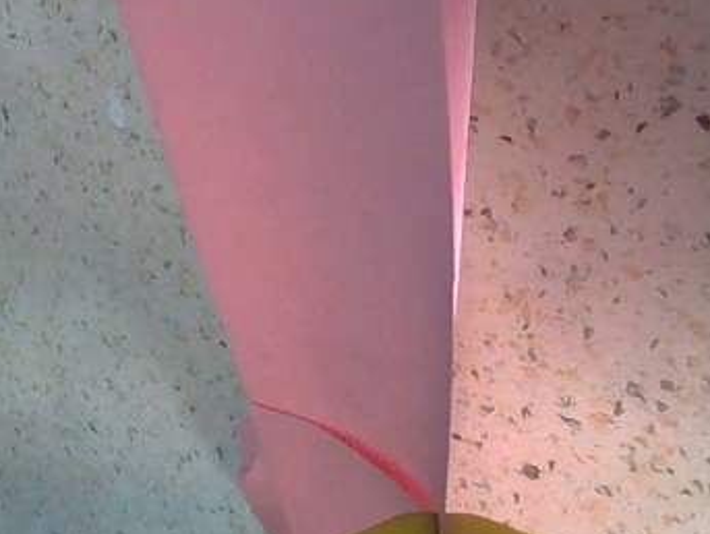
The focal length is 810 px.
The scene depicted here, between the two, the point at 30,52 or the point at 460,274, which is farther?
the point at 30,52

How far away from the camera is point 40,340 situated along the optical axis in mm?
289

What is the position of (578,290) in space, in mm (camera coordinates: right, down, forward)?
(37, 4, 132)

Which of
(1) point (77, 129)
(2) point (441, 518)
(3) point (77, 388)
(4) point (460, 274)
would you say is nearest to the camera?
(2) point (441, 518)

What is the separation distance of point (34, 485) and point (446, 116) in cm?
26.6

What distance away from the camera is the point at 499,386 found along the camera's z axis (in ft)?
0.491

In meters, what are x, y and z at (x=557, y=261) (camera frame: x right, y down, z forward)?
(0.034, -0.001, 0.133)

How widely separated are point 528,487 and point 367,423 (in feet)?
0.135

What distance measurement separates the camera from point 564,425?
5.58 inches

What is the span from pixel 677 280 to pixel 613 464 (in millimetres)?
37

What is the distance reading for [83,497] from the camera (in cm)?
30.3

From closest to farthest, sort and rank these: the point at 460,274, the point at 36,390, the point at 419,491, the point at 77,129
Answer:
the point at 460,274
the point at 419,491
the point at 77,129
the point at 36,390

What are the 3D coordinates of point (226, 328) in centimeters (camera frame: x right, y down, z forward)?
(-3.2, 1.5, 20.8)

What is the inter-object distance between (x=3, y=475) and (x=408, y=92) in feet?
0.947

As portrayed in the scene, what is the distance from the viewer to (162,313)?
0.746 ft

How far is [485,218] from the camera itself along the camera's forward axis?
14.1 centimetres

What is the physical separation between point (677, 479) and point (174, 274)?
13.7 centimetres

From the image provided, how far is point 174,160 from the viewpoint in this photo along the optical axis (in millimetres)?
203

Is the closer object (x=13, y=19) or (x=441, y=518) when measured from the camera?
(x=441, y=518)

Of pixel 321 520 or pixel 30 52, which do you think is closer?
pixel 321 520

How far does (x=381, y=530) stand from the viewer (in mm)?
85

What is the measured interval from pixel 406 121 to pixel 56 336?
0.177 m

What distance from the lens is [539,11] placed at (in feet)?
0.403
